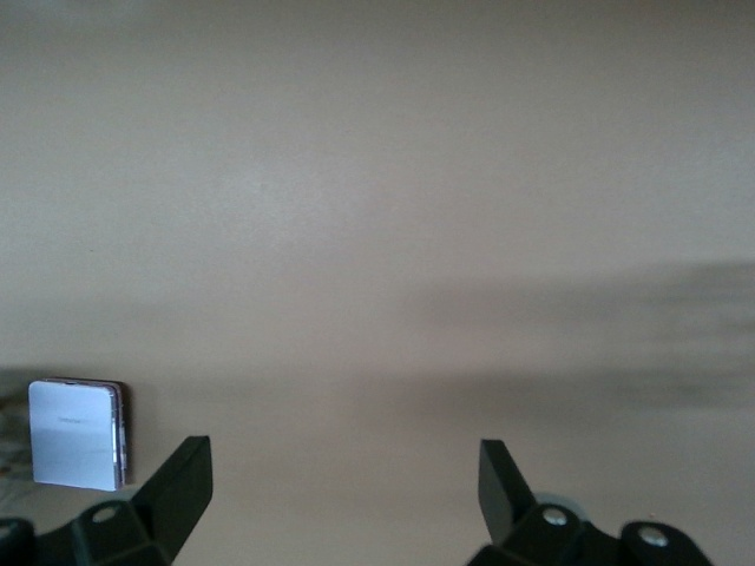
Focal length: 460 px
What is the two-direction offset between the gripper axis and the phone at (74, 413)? Left: 229mm, down: 64mm.
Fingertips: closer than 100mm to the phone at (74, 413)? No.
